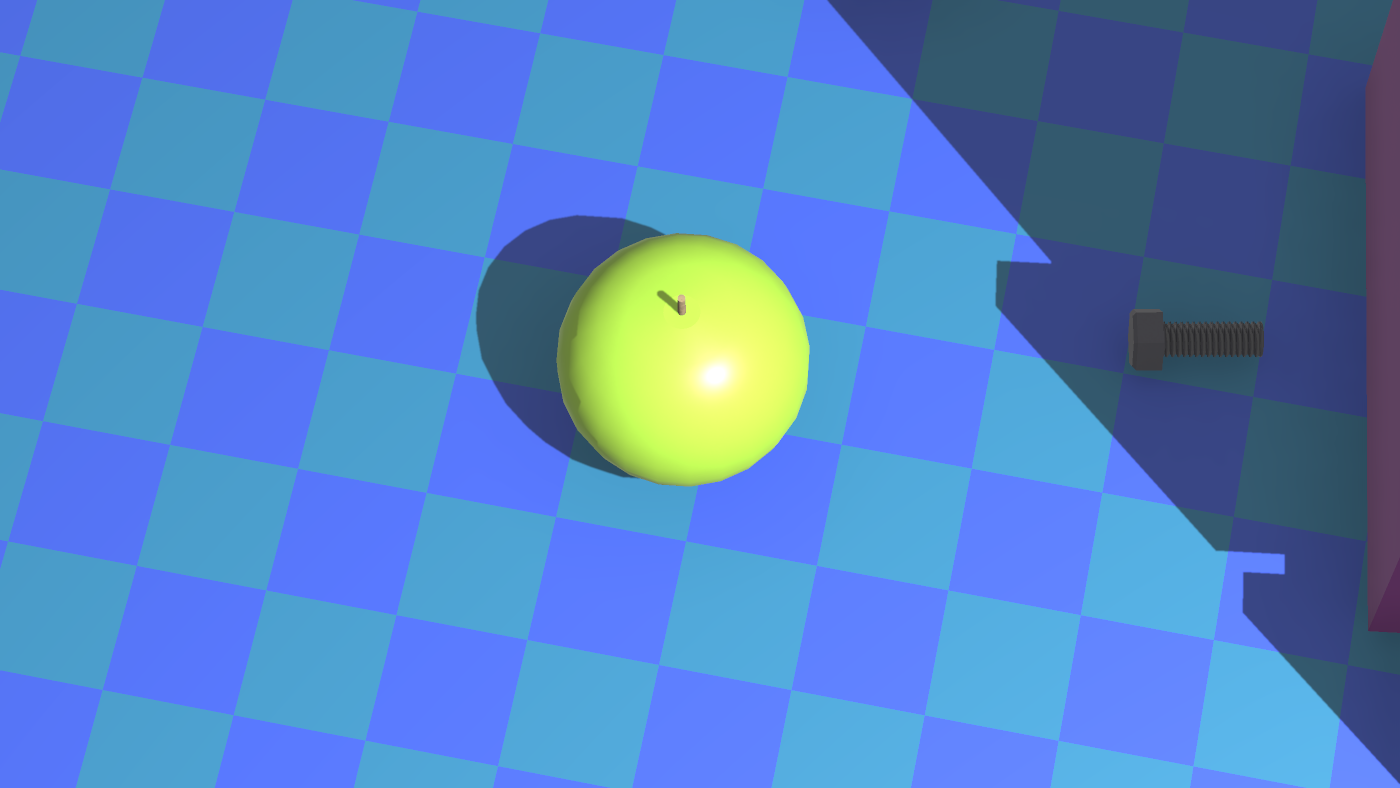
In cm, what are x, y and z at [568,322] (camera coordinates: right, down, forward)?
(-4.1, -2.2, 123.9)

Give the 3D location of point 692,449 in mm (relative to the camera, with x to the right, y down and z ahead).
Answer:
(-2, 17, 1223)

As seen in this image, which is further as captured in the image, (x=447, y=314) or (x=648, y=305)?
(x=447, y=314)

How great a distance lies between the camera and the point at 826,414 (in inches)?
50.52

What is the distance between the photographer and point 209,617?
1258 mm

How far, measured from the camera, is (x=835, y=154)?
51.95 inches

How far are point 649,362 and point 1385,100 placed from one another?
25.7 centimetres

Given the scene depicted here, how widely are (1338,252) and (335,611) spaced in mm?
347

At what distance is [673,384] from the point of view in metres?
1.214

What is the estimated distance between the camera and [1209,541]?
1265 mm

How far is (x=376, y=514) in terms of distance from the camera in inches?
50.03

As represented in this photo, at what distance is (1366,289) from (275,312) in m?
0.355

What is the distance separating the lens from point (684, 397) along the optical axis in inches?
47.79

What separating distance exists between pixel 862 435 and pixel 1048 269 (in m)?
0.085

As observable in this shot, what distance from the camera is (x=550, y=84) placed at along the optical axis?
1.331m

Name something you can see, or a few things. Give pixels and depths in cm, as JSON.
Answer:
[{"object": "bolt", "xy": [1187, 339], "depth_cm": 127.8}]

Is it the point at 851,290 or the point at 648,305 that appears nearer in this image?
the point at 648,305

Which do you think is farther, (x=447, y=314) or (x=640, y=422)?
(x=447, y=314)
